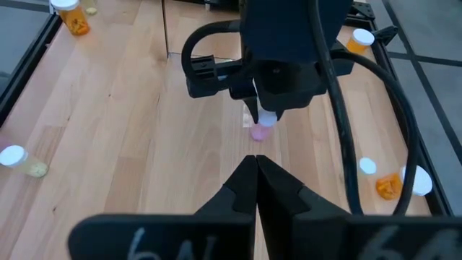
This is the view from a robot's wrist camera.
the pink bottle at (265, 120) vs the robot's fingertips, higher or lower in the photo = higher
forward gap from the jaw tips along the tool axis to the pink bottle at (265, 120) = 20 cm
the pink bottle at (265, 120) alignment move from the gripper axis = right by 4 cm; down by 4 cm
